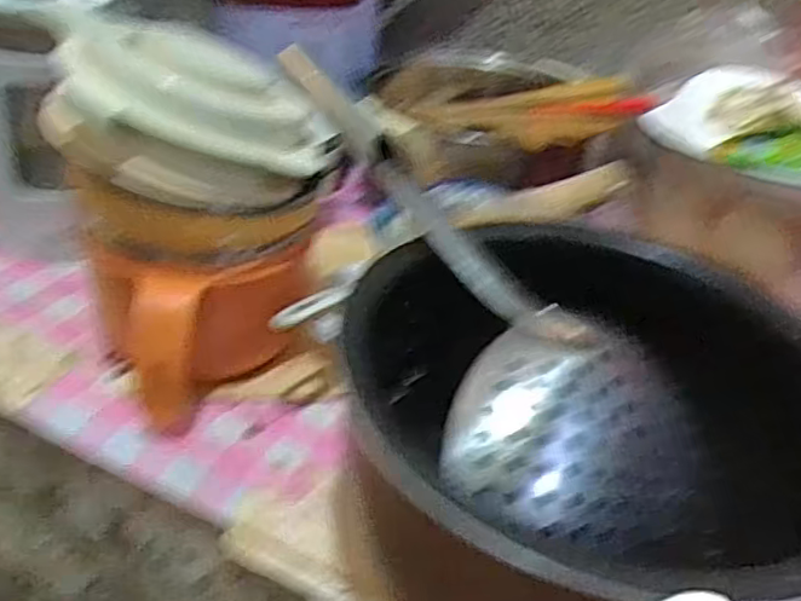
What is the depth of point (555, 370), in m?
0.327
